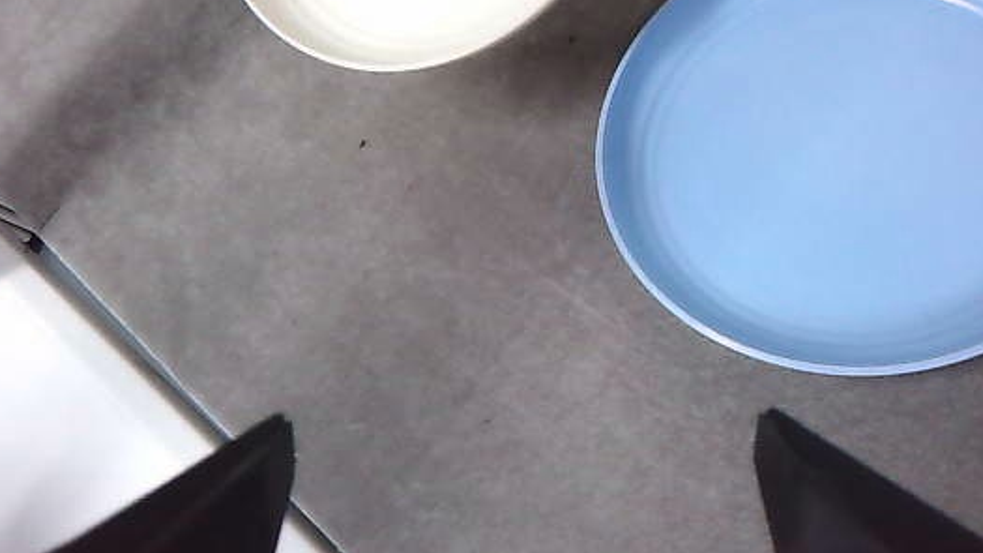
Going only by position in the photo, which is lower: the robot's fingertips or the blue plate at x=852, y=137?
the robot's fingertips
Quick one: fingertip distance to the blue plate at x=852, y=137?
0.272m
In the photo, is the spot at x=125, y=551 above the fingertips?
no
